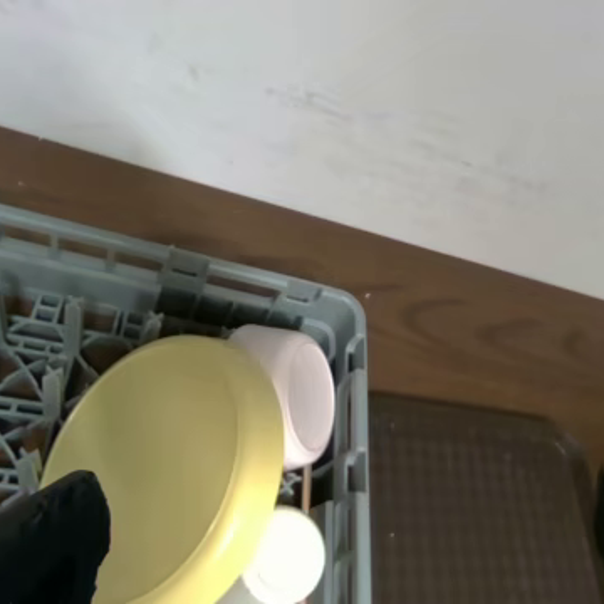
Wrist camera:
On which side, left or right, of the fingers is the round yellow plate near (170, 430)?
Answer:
Left
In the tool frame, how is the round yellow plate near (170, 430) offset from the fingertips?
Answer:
Left 4.1 in, down 5.4 in, forward 7.3 in
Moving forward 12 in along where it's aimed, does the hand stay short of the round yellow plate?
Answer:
No
